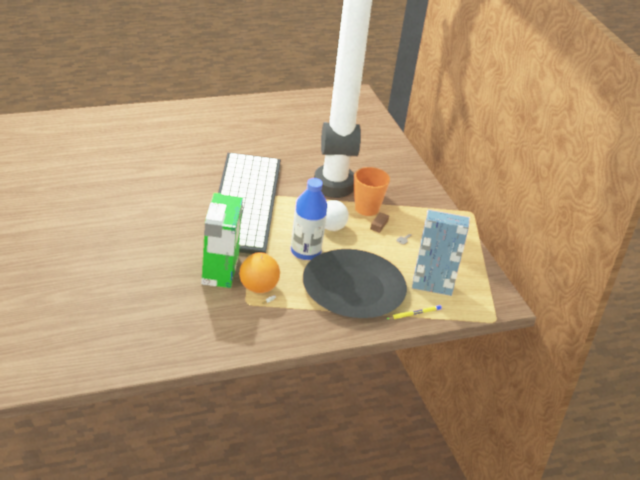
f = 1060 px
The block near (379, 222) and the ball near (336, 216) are 0.12 m apart.
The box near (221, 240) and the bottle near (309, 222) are 0.21 m apart.
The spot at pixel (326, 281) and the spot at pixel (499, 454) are 0.85 m apart.
